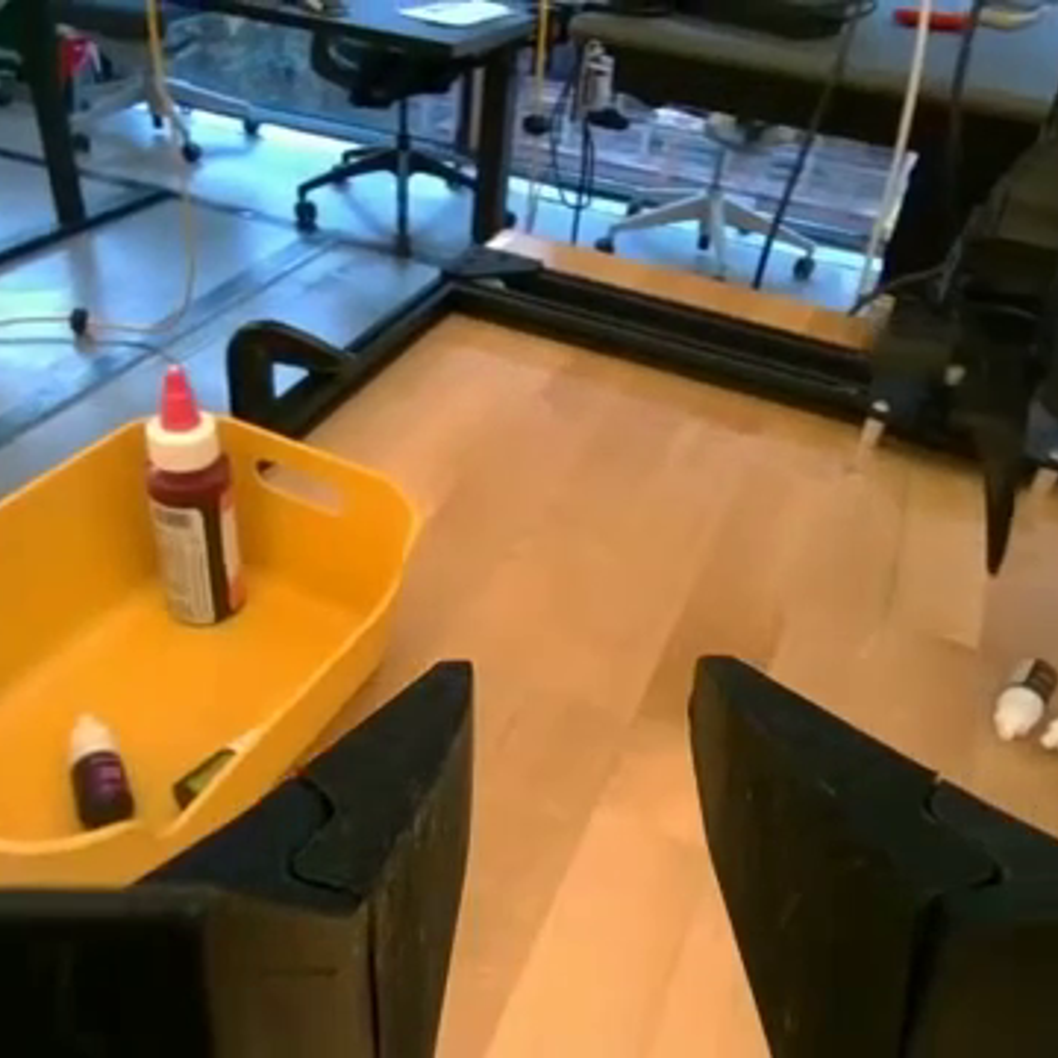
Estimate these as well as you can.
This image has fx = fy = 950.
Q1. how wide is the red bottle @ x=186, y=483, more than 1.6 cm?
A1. Yes

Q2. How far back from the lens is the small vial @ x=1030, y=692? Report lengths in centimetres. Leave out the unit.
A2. 42.4

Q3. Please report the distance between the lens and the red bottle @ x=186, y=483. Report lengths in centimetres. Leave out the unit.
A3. 38.8

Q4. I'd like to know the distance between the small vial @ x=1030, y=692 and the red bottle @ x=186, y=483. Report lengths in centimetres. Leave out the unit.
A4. 37.9

